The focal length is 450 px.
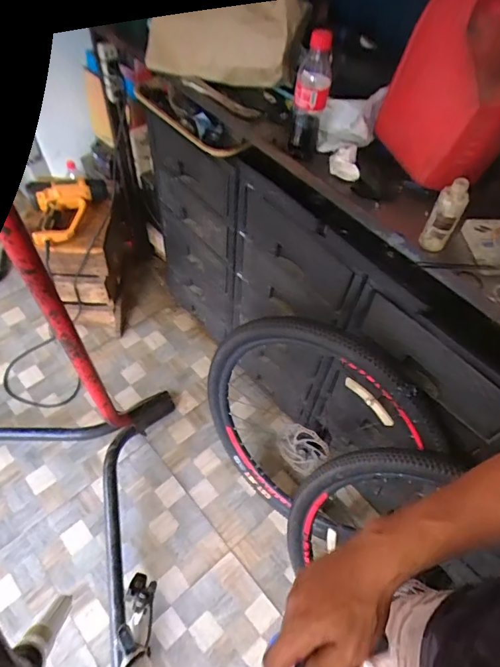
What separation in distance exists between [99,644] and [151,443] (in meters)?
0.524

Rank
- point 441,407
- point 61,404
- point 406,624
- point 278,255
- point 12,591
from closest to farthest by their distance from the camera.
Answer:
point 406,624
point 441,407
point 278,255
point 12,591
point 61,404

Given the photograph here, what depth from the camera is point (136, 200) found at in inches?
62.44

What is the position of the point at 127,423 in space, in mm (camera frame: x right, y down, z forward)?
(-346, 254, 1270)

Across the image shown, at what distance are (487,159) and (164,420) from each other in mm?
1121

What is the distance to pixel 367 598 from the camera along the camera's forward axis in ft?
1.228

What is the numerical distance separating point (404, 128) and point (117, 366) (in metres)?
1.176

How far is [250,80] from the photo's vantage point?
0.894 metres

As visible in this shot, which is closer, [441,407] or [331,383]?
[441,407]

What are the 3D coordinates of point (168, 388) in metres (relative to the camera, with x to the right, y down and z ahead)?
(-0.272, 0.182, 1.488)

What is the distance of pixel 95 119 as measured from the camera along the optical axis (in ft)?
5.470

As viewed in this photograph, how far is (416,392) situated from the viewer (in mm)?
845

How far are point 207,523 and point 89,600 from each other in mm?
350

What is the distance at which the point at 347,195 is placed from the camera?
739mm

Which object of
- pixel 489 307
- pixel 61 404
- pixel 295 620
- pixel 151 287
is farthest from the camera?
pixel 151 287

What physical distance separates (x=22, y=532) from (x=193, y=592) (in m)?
0.496

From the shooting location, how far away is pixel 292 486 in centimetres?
136.5

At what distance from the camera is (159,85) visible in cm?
115.1

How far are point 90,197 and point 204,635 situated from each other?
1.238m

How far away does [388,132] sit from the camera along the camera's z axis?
0.756 m

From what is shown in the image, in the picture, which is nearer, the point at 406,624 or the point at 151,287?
the point at 406,624

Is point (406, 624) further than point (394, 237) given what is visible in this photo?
No

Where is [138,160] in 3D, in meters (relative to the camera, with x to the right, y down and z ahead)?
(-0.373, -0.577, 1.498)
